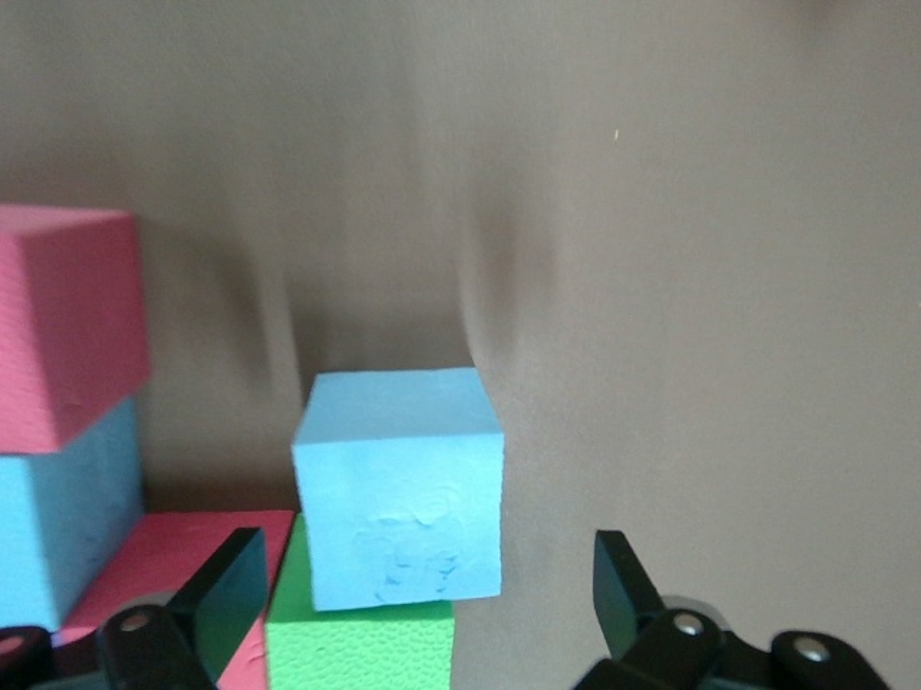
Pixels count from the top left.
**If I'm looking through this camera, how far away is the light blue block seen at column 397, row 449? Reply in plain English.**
I'd estimate 5.9 inches.

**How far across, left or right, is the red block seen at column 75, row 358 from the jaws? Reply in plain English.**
4.0 inches to the left to line up with the red block seen at column 75, row 358.

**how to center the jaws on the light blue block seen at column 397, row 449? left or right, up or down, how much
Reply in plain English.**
Jog 0.3 inches to the left and 1.4 inches up.

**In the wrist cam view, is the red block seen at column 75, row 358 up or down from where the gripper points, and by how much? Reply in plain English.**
The red block seen at column 75, row 358 is 2.4 inches up.

